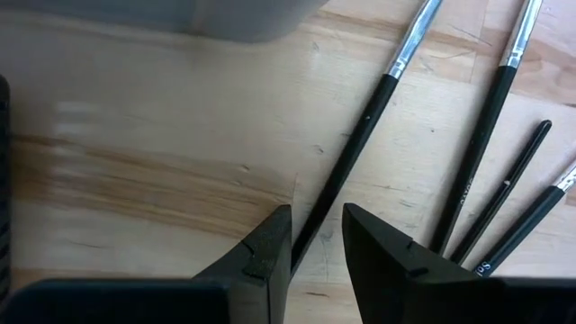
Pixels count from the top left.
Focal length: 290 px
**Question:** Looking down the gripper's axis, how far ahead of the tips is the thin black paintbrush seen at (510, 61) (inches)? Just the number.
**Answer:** 1.0

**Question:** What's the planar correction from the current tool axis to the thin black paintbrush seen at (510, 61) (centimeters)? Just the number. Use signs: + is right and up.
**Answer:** (7.7, 5.5)

